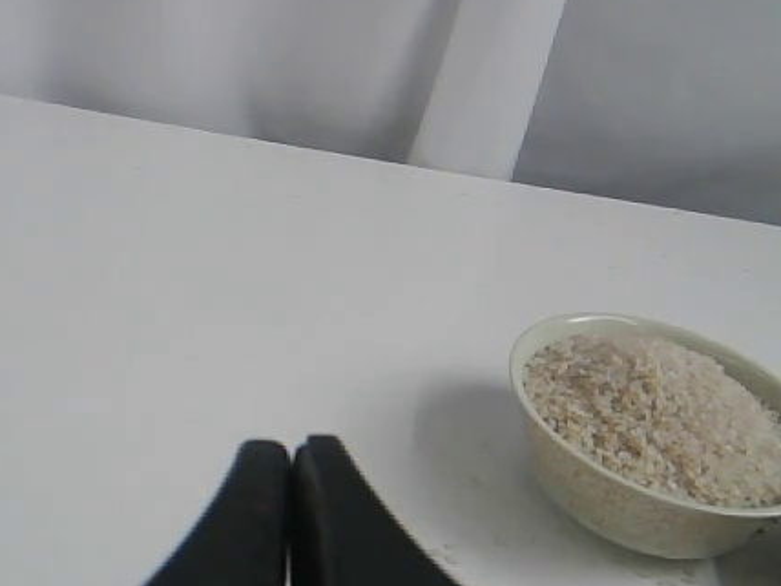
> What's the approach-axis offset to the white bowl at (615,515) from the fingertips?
approximately 19.2 centimeters
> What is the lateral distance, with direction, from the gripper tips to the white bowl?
12.5 centimeters right
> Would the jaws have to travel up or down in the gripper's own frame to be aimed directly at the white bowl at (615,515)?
down
